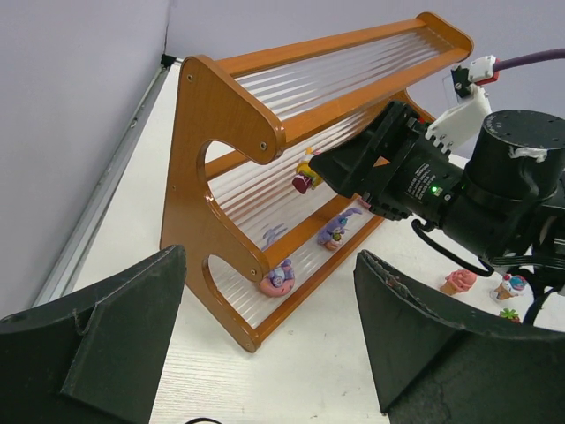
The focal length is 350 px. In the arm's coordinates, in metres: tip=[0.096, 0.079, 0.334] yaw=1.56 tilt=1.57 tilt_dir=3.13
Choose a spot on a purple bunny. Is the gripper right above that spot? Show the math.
Purple bunny: at (330, 234)
Spot straight below the gripper: (186, 403)
Offset right in the picture: about 0.185 m
Offset up in the picture: about 0.262 m
Picture right, in the arm's axes = (cos(yaw), sin(yaw)) = (cos(1.56), sin(1.56)) = (0.011, 1.000)
Picture up, in the arm's axes = (-sin(yaw), cos(yaw)) = (-1.000, 0.011)
Move = offset right * picture right + offset up * picture up = 0.185 * (0.011, 1.000) + 0.262 * (-1.000, 0.011) = (-0.260, 0.188) m
New position = tip + move = (0.096, 0.079) + (-0.260, 0.188) = (-0.164, 0.267) m
Distance to move = sqrt((-0.260)^2 + 0.188^2) = 0.321 m
Lined up (within 0.02 m)? 0.321 >= 0.02, so no
